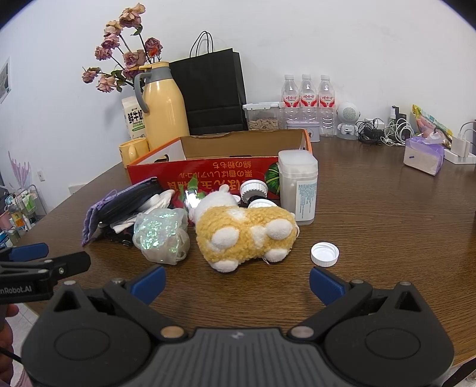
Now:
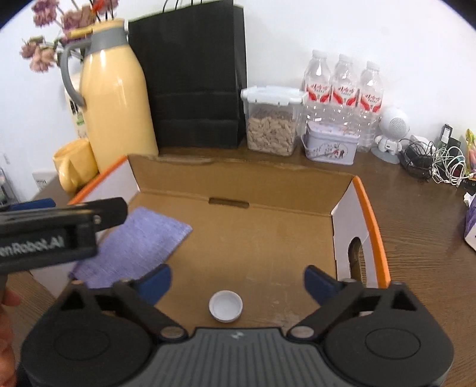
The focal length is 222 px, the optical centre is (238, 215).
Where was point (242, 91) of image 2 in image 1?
[243, 105]
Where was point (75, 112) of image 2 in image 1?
[131, 122]
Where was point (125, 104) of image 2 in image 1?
[174, 113]
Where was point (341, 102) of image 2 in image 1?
[306, 105]
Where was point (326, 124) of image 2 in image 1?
[298, 120]
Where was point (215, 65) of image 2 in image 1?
[226, 91]
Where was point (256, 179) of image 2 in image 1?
[253, 140]
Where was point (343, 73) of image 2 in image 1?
[306, 86]
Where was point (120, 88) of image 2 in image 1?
[169, 104]
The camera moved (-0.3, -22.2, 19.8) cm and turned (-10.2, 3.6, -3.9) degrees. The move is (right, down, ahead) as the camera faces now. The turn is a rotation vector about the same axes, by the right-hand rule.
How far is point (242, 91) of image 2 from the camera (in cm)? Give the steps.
Same point in image 1: (243, 105)
Lens distortion: too large to triangulate
Depth: about 37.7 cm
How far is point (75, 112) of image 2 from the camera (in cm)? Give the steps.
Same point in image 1: (131, 122)
Lens distortion: too large to triangulate
Depth: about 37.9 cm
